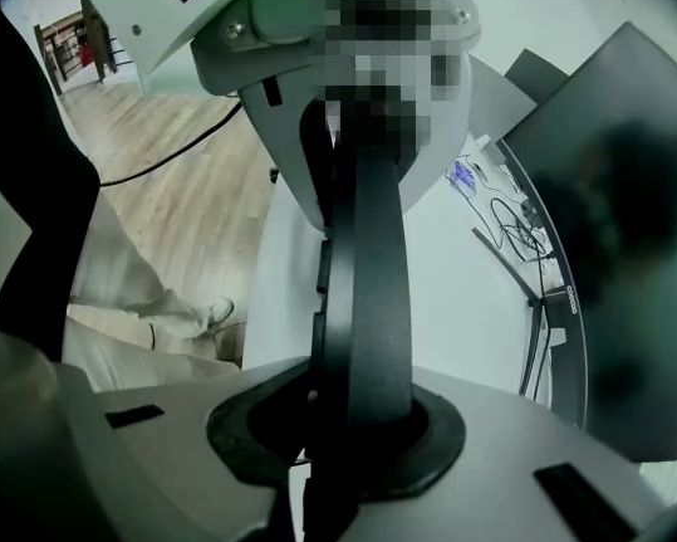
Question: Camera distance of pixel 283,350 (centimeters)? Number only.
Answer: 14.4

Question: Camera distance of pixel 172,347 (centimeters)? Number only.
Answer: 72.8

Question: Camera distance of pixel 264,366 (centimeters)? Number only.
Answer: 13.4

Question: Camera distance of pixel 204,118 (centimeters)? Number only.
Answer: 109.7

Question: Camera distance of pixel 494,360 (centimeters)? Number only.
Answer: 21.9

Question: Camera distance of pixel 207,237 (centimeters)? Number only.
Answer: 91.1

